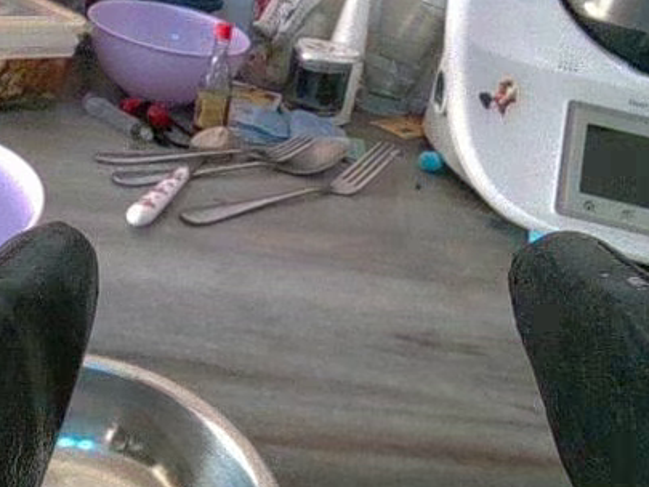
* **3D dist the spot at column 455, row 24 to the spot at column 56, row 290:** 443 mm.
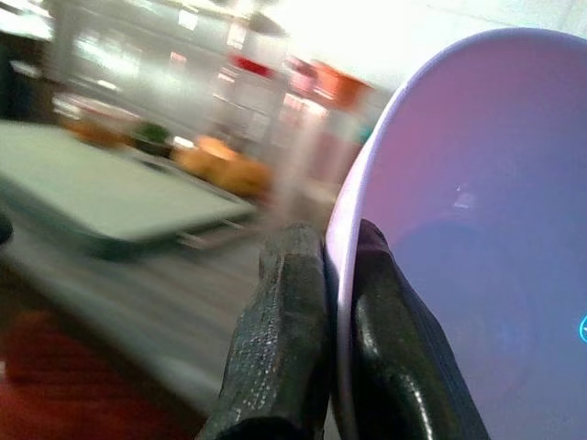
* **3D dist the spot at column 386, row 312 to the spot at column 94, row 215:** 389 mm.
